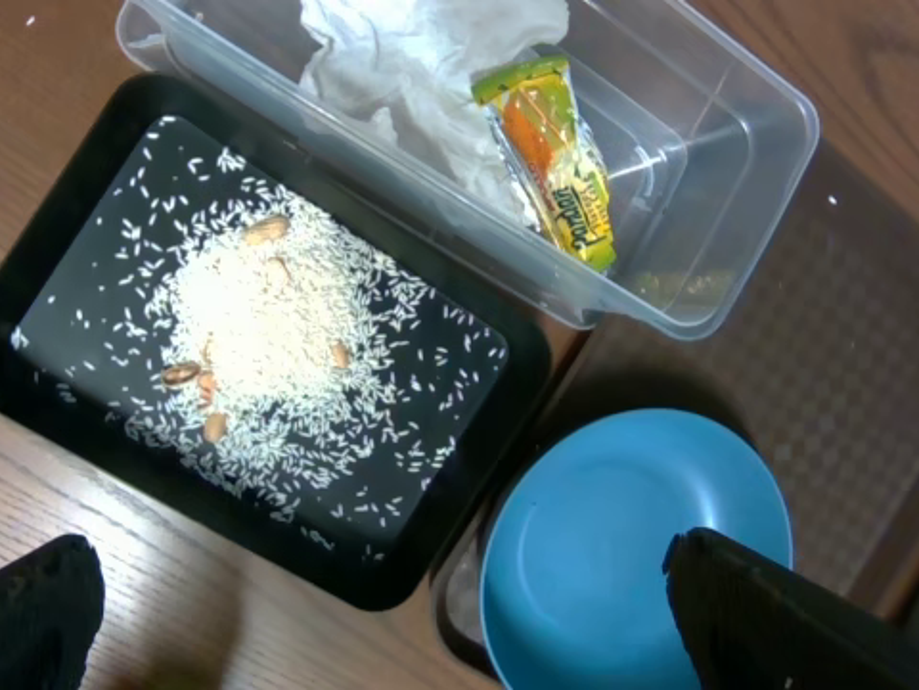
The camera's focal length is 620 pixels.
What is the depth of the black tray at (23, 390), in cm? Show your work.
Physical span ≈ 29.5 cm
Opposite edges: (39, 209), (487, 483)
Span in the image = √((487 - 39)² + (483 - 209)²) = 525 px
Distance from the camera = focal length × physical span / span in the image = 620 × 29.5 / 525 = 34.8 cm
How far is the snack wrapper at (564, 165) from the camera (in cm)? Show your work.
Physical span ≈ 5.0 cm
Opposite edges: (517, 182), (598, 153)
Span in the image = √((598 - 517)² + (182 - 153)²) = 86 px
Distance from the camera = focal length × physical span / span in the image = 620 × 5.0 / 86 = 36.0 cm
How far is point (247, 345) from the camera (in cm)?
35.5
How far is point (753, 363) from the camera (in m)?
0.419
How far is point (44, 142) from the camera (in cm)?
33.2
